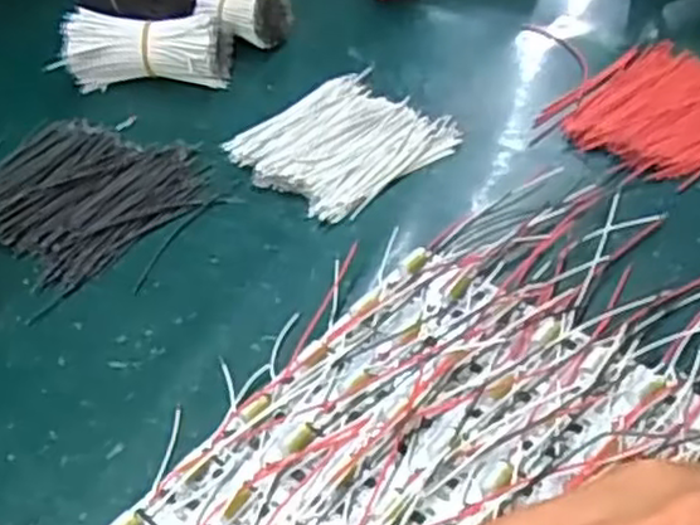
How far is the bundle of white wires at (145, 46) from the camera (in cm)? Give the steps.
Edge pixels: (60, 50), (231, 58)
Physical size ≈ 9.8 cm
Size in the image = √((231 − 60)² + (58 − 50)²) = 171 px
Focal length ≈ 850 px
Depth = focal length × physical size ÷ size in the image = 850 × 9.8 ÷ 171 = 48.7 cm
